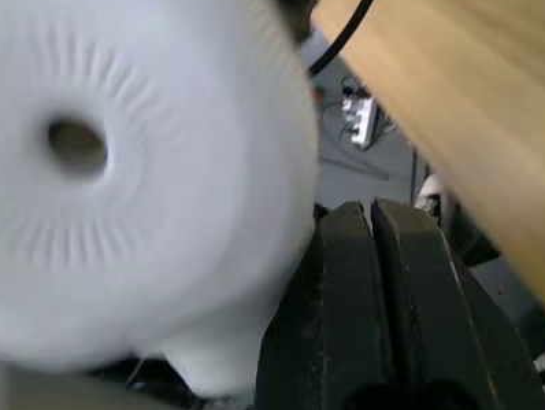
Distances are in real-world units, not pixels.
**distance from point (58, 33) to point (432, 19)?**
43.6 cm

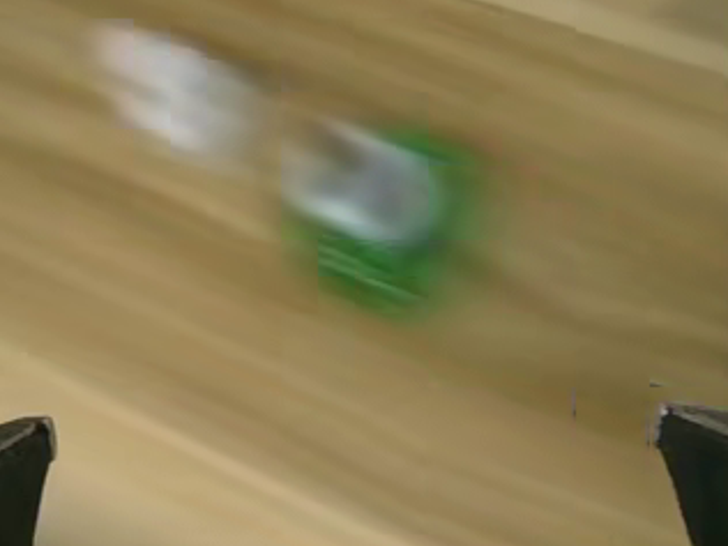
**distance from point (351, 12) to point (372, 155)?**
3.9 cm

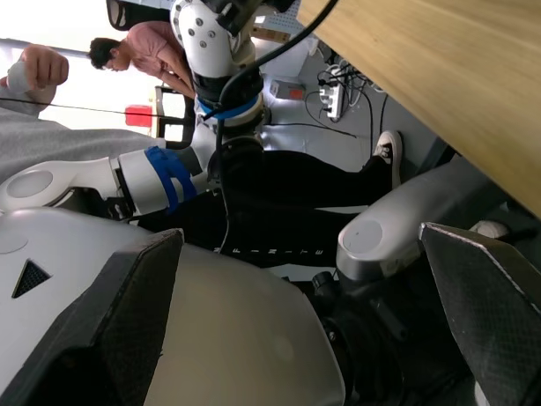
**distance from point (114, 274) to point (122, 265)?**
0.3 cm

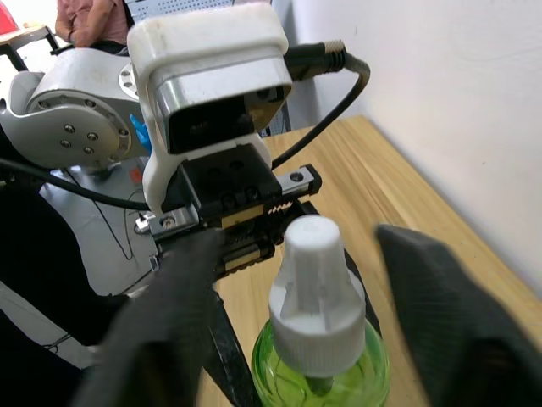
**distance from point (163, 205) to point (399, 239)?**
10.5 cm

